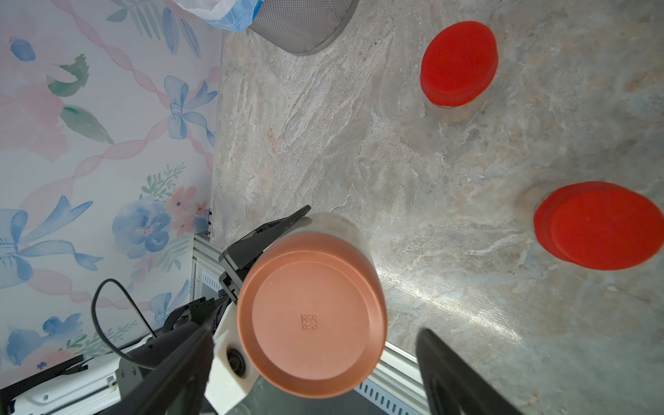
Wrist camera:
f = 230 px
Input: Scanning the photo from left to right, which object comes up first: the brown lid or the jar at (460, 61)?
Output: the brown lid
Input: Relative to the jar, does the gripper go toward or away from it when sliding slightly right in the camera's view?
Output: toward
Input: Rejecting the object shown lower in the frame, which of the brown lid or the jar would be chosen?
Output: the jar
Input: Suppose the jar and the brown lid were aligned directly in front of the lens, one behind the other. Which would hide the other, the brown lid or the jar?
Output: the brown lid
